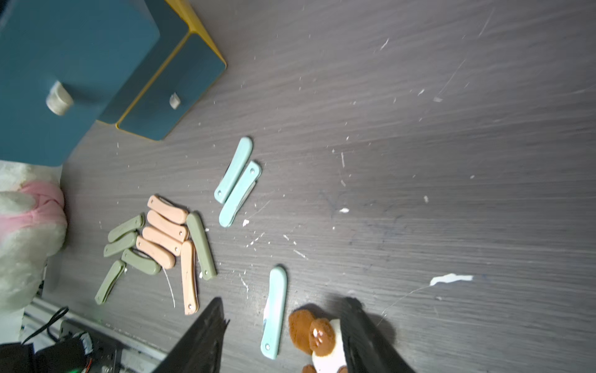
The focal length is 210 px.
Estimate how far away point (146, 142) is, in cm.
41.6
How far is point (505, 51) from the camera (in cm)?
19.8
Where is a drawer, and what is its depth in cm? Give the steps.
Location: (195, 67)
Edge pixels: (140, 135), (210, 48)
Span in pixels = sqrt((210 - 140)**2 + (135 - 48)**2) = 112 px
Actual span ~ 17.8 cm
Distance from the camera = focal length * actual span / span in pixels = 210 * 17.8 / 112 = 33.4 cm
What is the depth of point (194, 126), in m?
0.364
